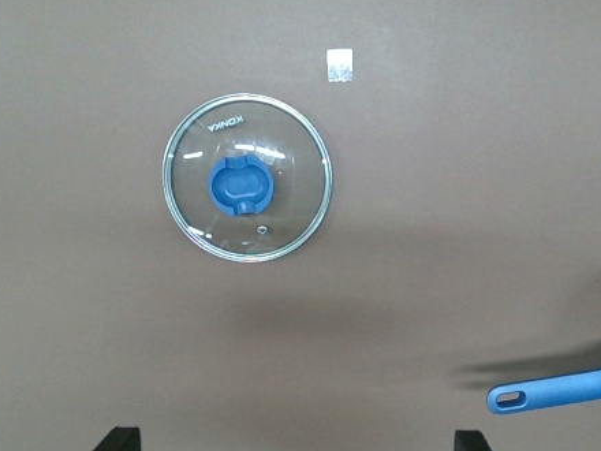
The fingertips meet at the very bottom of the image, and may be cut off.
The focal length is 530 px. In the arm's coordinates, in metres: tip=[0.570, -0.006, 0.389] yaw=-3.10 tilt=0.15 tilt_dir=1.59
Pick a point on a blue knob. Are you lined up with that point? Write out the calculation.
Blue knob: pixel (239, 182)
Going straight down, the gripper lands at: (324, 209)
Offset right in the image ≈ -0.077 m
Offset up in the image ≈ 0.035 m
Image right, in the arm's axes = (cos(yaw), sin(yaw)) = (cos(-3.10), sin(-3.10)) = (-0.999, -0.042)
Image up, in the arm's axes = (-sin(yaw), cos(yaw)) = (0.042, -0.999)
Move = offset right × image right + offset up × image up = -0.077 × (-0.999, -0.042) + 0.035 × (0.042, -0.999) = (0.078, -0.032) m
Goal = tip + move = (0.570, -0.006) + (0.078, -0.032) = (0.648, -0.038) m
Distance to move = √(0.078² + (-0.032)²) = 0.084 m
Lined up (within 0.02 m)? 0.084 ≥ 0.02, so no
